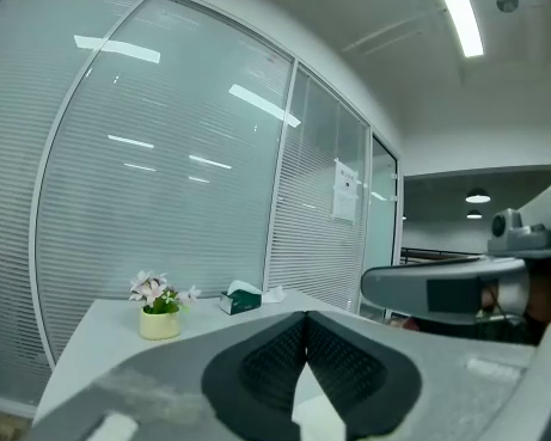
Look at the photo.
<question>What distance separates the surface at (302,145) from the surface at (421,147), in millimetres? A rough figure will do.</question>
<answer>2107 mm</answer>
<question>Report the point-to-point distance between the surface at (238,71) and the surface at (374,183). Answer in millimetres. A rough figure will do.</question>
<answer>1594 mm</answer>
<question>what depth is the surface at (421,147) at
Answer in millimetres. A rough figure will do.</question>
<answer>1959 mm</answer>
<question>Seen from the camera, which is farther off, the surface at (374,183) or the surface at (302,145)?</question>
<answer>the surface at (374,183)</answer>
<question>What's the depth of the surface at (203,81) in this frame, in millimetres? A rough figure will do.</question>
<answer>764 mm</answer>
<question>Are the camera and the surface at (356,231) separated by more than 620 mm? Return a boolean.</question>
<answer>true</answer>
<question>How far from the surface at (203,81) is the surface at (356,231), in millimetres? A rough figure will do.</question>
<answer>1531 mm</answer>
